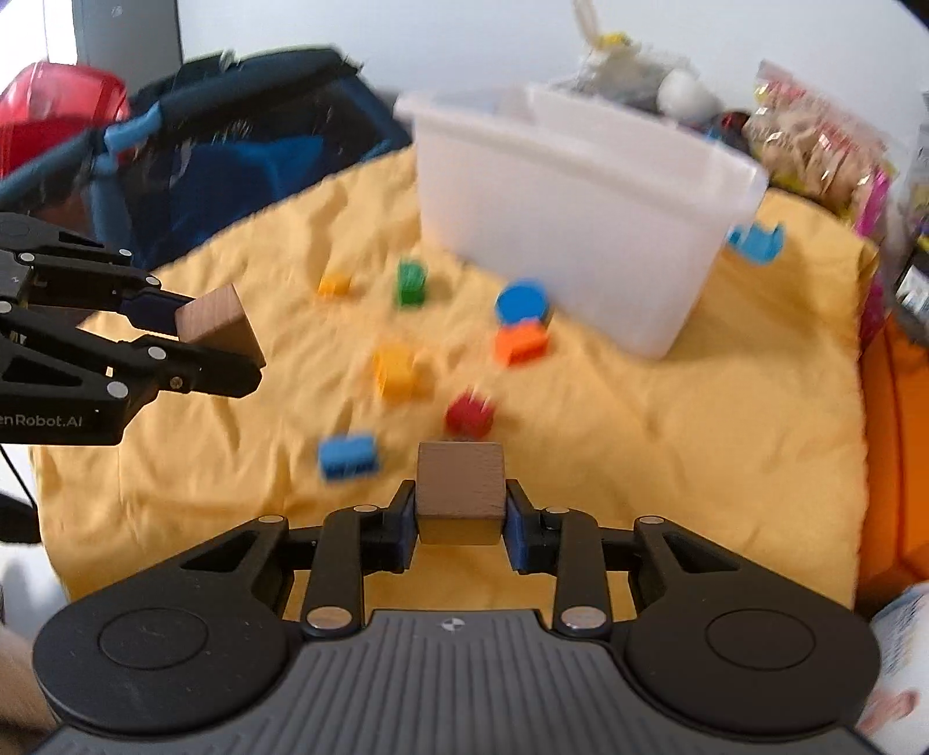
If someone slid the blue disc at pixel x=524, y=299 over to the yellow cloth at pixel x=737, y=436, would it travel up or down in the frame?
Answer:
down
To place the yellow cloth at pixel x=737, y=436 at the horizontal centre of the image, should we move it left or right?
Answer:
left
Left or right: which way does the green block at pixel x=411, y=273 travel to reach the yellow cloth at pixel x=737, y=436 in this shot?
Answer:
right
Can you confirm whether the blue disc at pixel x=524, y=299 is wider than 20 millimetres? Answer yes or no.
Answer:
yes
